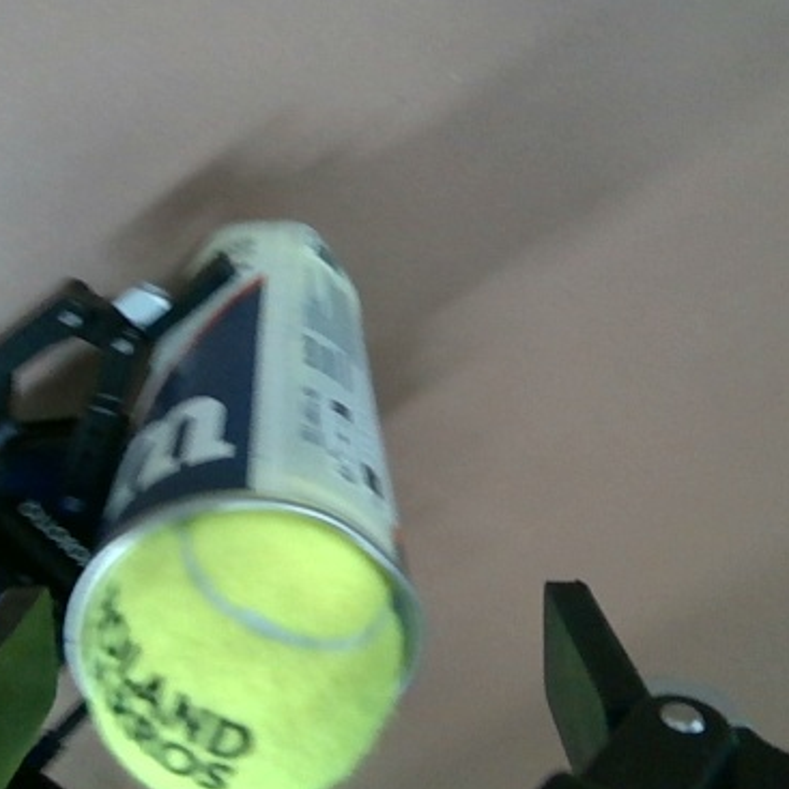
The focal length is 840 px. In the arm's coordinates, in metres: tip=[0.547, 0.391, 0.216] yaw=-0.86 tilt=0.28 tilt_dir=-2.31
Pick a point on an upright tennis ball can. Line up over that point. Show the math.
Upright tennis ball can: pixel (274, 388)
Where the gripper would land: (300, 584)
Gap right in the image ≈ -0.007 m
Gap up in the image ≈ 0.019 m
Image right, in the arm's axes = (cos(yaw), sin(yaw)) = (cos(-0.86), sin(-0.86)) = (0.652, -0.758)
Image up, in the arm's axes = (-sin(yaw), cos(yaw)) = (0.758, 0.652)
Move = gap right × image right + gap up × image up = -0.007 × (0.652, -0.758) + 0.019 × (0.758, 0.652) = (0.010, 0.018) m
Goal = tip + move = (0.547, 0.391) + (0.010, 0.018) = (0.557, 0.409) m
Distance to move = √(0.010² + 0.018²) = 0.021 m
Lined up already (within 0.02 m)? 0.021 ≥ 0.02, so no
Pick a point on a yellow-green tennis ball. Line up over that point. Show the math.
Yellow-green tennis ball: pixel (237, 646)
Where the gripper would land: (300, 584)
Gap right in the image ≈ -0.014 m
Gap up in the image ≈ -0.012 m
Image right, in the arm's axes = (cos(yaw), sin(yaw)) = (cos(-0.86), sin(-0.86)) = (0.652, -0.758)
Image up, in the arm's axes = (-sin(yaw), cos(yaw)) = (0.758, 0.652)
Move = gap right × image right + gap up × image up = -0.014 × (0.652, -0.758) + (-0.012) × (0.758, 0.652) = (-0.018, 0.003) m
Goal = tip + move = (0.547, 0.391) + (-0.018, 0.003) = (0.529, 0.394) m
Distance to move = √((-0.018)² + 0.003²) = 0.018 m
Lined up already (within 0.02 m)? 0.018 < 0.02, so yes
